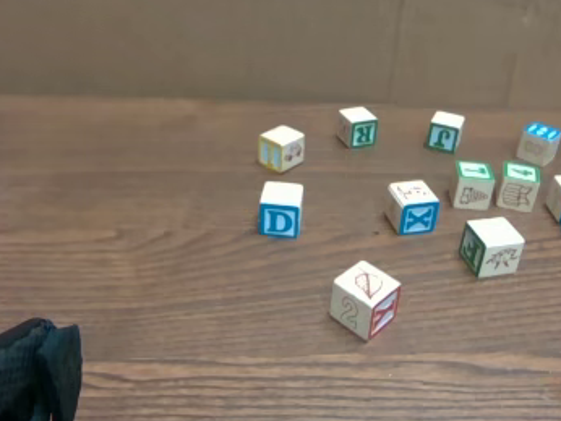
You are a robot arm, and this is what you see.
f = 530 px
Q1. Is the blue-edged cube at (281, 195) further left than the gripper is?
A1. Yes.

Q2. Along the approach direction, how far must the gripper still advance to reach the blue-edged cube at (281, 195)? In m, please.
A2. About 0.274 meters, forward only.

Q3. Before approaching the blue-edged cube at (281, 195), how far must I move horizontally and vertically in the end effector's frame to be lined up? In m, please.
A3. You'd move 0.029 meters left and 0.122 meters down.

